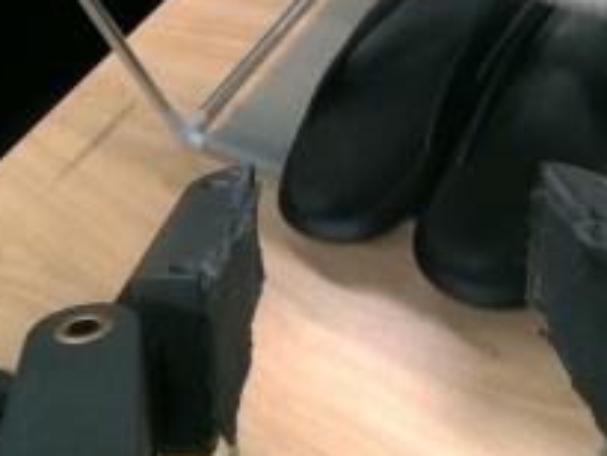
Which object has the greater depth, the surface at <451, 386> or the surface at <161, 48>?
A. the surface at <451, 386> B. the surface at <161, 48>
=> B. the surface at <161, 48>
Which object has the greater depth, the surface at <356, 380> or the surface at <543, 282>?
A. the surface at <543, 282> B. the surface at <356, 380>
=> B. the surface at <356, 380>
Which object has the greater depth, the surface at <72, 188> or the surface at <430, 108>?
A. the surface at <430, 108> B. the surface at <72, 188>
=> B. the surface at <72, 188>
